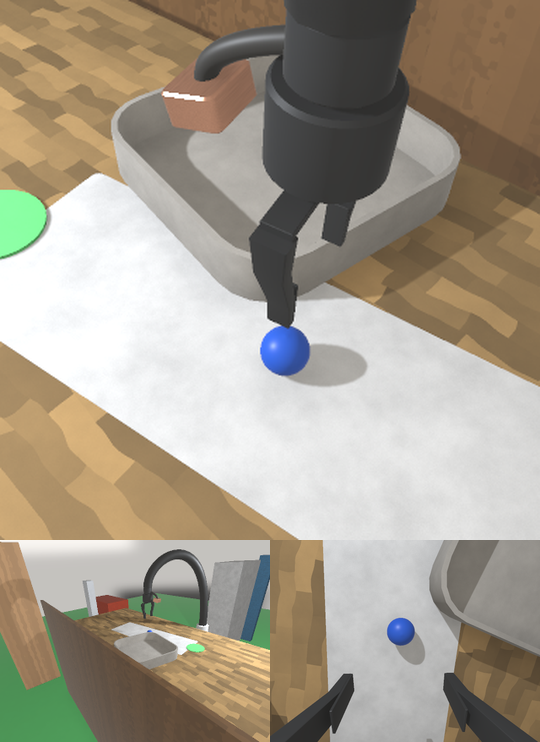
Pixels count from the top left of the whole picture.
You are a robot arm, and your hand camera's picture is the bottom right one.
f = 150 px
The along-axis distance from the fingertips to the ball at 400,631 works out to 3.7 in.
